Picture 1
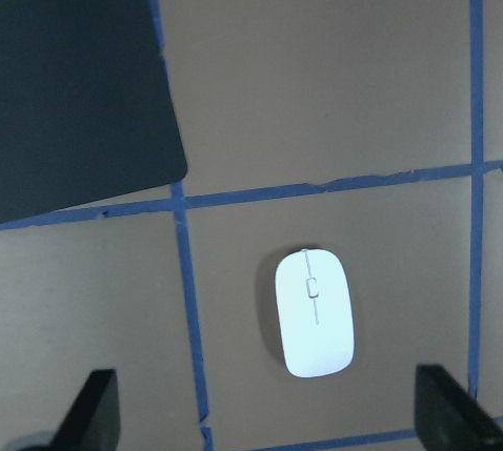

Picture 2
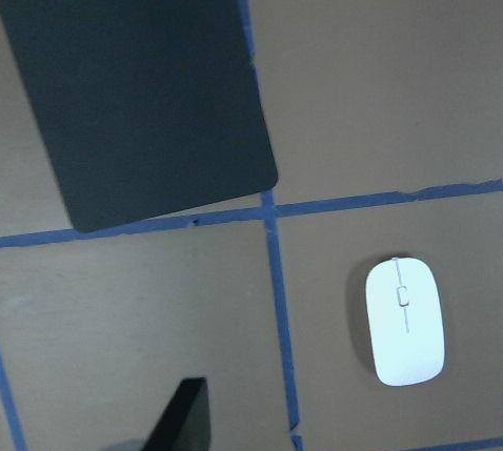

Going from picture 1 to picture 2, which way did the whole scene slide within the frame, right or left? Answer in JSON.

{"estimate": "right"}

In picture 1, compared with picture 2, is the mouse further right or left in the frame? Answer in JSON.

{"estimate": "left"}

